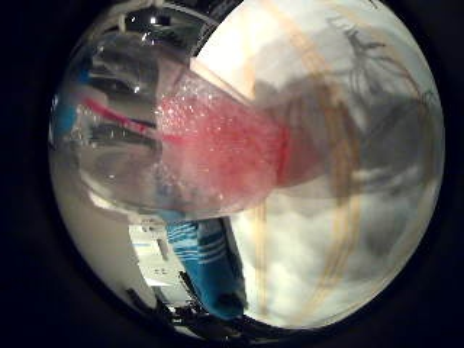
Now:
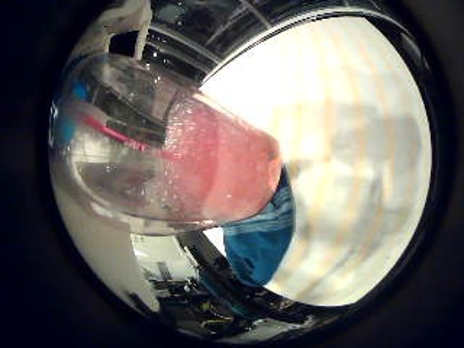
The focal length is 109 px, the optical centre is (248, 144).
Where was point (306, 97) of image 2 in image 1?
[228, 60]
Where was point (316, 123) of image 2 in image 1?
[237, 79]
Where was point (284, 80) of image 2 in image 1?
[213, 60]
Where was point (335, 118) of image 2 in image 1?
[261, 55]
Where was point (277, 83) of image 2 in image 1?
[208, 67]
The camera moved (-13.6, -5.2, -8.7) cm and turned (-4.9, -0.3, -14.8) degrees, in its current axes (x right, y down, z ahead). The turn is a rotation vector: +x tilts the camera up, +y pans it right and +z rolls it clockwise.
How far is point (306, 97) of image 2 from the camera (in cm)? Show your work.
In image 1: (228, 60)
Lens distortion: too large to triangulate
Estimated depth ≈ 23.5 cm
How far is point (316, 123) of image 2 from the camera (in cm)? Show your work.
In image 1: (237, 79)
Lens distortion: too large to triangulate
Estimated depth ≈ 20.8 cm
